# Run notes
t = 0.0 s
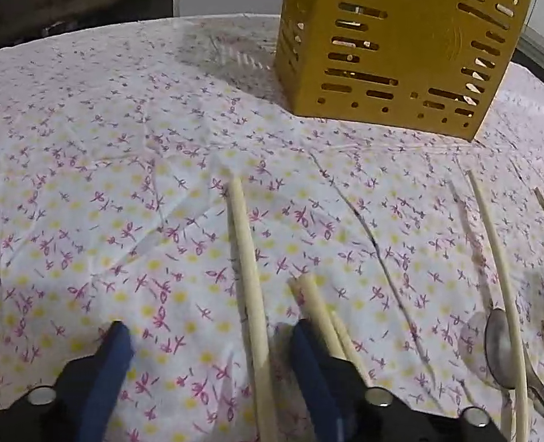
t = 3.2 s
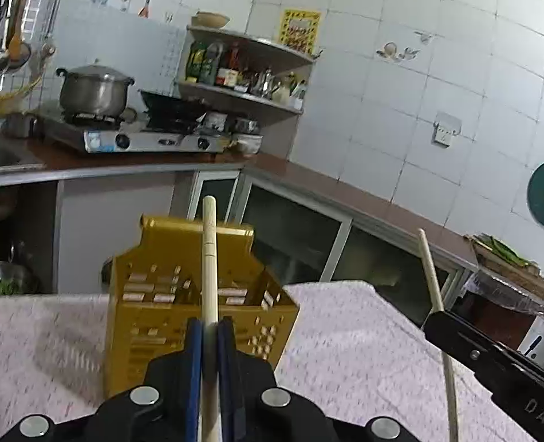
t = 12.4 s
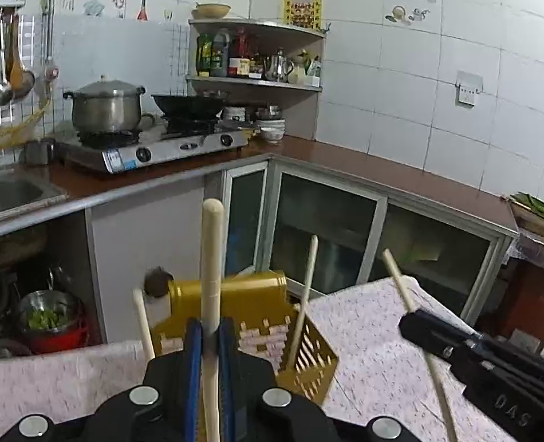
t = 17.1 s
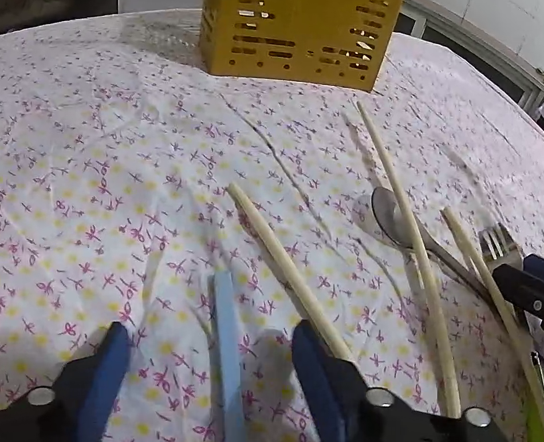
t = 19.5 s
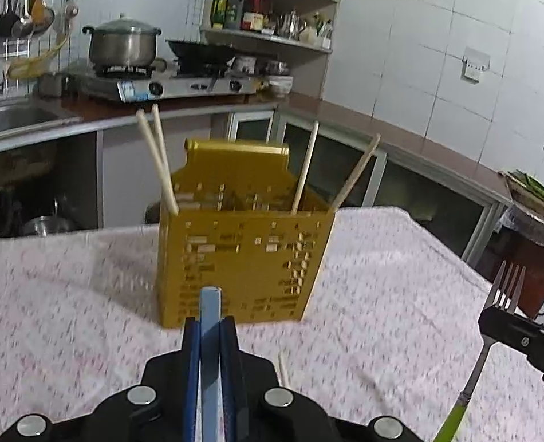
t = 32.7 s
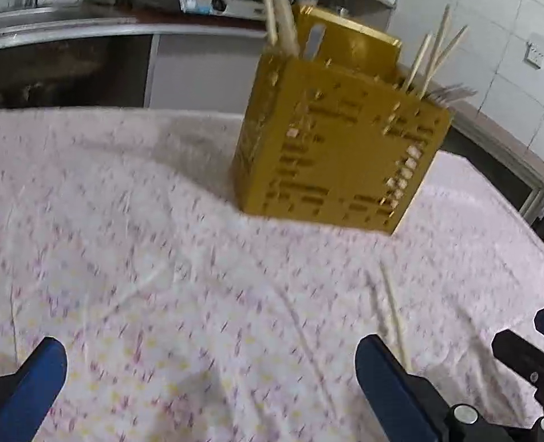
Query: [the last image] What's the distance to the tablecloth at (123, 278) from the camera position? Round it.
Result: about 19 centimeters
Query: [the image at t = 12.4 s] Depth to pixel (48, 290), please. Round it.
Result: about 102 centimeters
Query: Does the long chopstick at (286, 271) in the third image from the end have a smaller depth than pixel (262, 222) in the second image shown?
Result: yes
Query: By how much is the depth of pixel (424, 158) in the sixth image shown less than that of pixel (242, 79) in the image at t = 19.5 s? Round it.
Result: 117 centimeters
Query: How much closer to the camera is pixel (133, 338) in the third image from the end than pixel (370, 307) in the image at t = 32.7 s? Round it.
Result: 13 centimeters
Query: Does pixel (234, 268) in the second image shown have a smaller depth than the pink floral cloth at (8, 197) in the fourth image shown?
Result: no
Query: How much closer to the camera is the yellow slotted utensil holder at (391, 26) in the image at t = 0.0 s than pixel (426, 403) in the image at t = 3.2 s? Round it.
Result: 22 centimeters
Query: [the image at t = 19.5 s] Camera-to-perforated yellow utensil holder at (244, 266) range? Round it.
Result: about 32 centimeters
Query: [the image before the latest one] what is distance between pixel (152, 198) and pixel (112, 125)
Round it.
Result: about 42 centimeters
